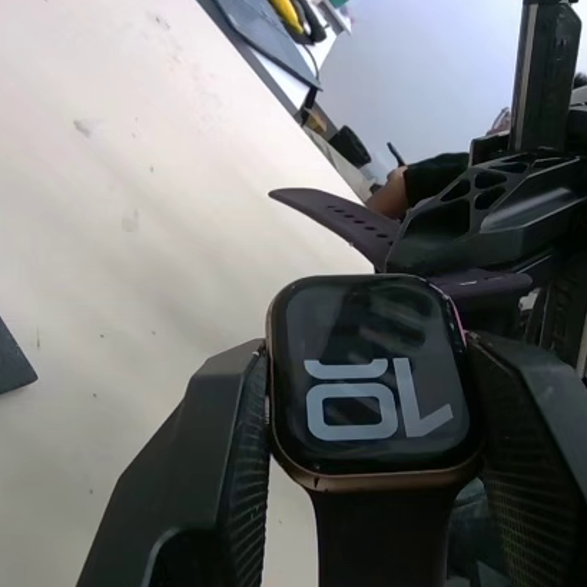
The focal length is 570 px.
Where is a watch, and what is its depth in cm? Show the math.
Position in the image: (374, 401)
Edge pixels: (277, 462), (479, 457)
Size in pixels = √((479 - 277)² + (462 - 457)²) = 202 px
Real size ≈ 3.0 cm
Depth = focal length · real size / size in pixels = 570 · 3.0 / 202 = 8.5 cm
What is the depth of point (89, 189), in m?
0.249
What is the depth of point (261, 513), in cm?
8.0
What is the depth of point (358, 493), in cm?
8.4
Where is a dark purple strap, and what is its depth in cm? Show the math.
Position in the image: (380, 537)
Edge pixels: (319, 567), (444, 567)
Size in pixels = 444 - 319 = 125 px
Real size ≈ 2.0 cm
Depth = focal length · real size / size in pixels = 570 · 2.0 / 125 = 9.1 cm
